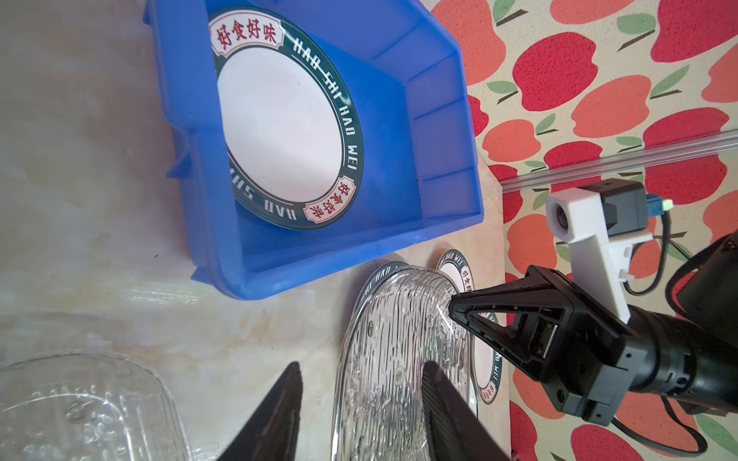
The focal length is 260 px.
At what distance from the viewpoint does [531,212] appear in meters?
0.830

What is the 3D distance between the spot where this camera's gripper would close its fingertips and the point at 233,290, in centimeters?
6.5

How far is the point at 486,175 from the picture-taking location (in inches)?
28.66

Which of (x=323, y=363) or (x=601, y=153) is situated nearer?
(x=323, y=363)

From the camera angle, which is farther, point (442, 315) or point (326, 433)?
point (442, 315)

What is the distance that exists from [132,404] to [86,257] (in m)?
0.087

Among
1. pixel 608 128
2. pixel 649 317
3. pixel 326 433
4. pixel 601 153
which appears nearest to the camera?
pixel 649 317

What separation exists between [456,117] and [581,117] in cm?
46.0

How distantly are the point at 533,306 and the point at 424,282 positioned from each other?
204mm

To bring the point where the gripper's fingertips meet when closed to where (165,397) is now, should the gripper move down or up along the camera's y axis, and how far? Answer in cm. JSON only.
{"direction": "down", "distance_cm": 5.4}

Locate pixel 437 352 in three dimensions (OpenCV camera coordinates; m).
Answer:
(0.119, 0.193, 0.419)

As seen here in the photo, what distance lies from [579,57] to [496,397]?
695 millimetres

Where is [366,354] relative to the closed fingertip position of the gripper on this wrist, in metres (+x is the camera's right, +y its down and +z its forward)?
(0.004, 0.091, 0.209)

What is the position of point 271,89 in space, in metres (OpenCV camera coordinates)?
(-0.083, -0.114, 0.232)

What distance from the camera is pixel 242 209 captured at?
0.698 ft

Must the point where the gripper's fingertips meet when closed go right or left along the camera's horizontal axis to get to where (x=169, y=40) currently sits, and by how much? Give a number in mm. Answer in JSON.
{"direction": "left", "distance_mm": 79}

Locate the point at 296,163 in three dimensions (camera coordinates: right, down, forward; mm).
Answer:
(-64, -55, 247)

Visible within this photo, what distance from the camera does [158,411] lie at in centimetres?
16.4

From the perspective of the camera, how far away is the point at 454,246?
20.55 inches

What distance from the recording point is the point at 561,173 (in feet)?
2.587

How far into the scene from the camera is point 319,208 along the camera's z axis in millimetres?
252

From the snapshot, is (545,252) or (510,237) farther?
(510,237)

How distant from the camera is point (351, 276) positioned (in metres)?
0.303

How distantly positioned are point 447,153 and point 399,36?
160mm

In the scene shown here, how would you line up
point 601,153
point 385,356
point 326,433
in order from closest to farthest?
1. point 326,433
2. point 385,356
3. point 601,153

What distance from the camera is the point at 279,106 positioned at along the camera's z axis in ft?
0.776

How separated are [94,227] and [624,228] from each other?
32.9 cm
